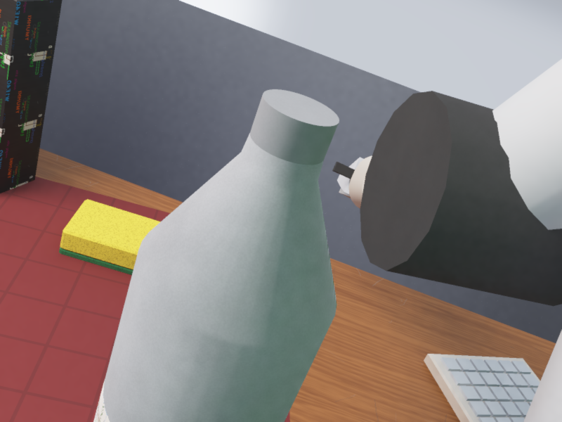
I'd like the distance from the camera to the sponge located at [105, 235].
The camera is 23.6 in from the sponge located at [105, 235].
Now determine: the spot at [445, 222] or the bottle located at [232, 284], which is farther from the camera?
I'd go with the spot at [445, 222].
Quick check: how far is the bottle located at [232, 284] from the sponge located at [105, 235]?
Best guess: 16.1 in.
is the spot at [524, 222] nearer to camera compared to the spot at [2, 162]
Yes or no?
yes
Which sits further from the lens, the spot at [1, 95] or the spot at [329, 174]?
My answer is the spot at [329, 174].
What's the distance to the spot at [487, 349] from the camera position?
It's roughly 27.6 in from the lens.
